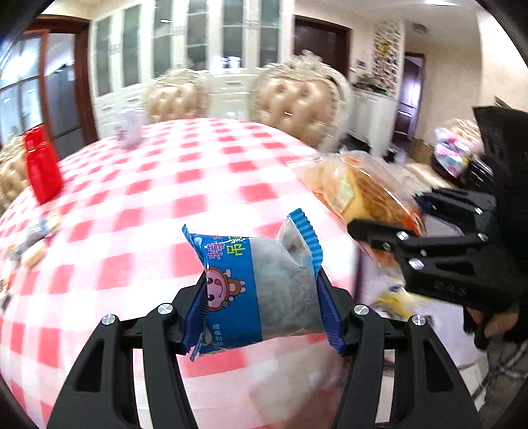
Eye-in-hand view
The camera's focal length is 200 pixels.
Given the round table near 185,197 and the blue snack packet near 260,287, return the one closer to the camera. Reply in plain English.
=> Closer: the blue snack packet
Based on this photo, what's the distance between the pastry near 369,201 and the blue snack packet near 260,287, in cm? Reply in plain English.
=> The distance is about 10.4 centimetres.
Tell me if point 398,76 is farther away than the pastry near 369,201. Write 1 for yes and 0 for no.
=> 1
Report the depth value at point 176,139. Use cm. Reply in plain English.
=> Depth: 61.9 centimetres.
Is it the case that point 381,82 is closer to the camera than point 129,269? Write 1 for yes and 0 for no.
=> 0
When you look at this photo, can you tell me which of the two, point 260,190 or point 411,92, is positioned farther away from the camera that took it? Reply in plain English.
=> The more distant is point 411,92.
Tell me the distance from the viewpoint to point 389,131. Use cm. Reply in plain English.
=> Looks like 249.3 centimetres.
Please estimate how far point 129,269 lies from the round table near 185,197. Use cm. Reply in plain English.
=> Just about 16.1 centimetres.
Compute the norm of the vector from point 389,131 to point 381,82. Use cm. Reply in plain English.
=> Approximately 85.1 centimetres.
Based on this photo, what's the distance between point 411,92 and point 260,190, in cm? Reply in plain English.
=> The distance is about 430.0 centimetres.
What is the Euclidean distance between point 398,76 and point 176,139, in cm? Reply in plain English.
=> roughly 323.5 centimetres
